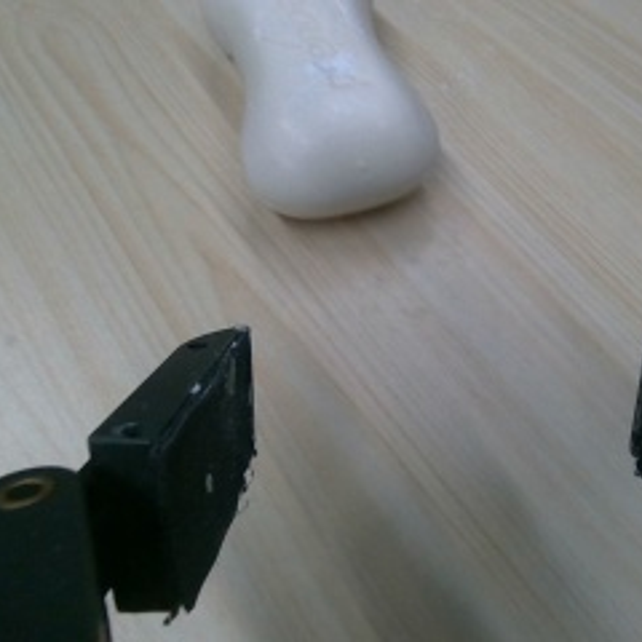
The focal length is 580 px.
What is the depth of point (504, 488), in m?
0.138
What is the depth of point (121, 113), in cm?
17.4
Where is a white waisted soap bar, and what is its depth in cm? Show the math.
Location: (338, 127)
Edges: (244, 115), (400, 75)
Span in pixels = sqrt((400 - 244)^2 + (115 - 75)^2) = 161 px
True span: about 4.0 cm
Distance from the camera = focal length * true span / span in pixels = 580 * 4.0 / 161 = 14.4 cm
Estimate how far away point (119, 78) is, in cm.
17.9
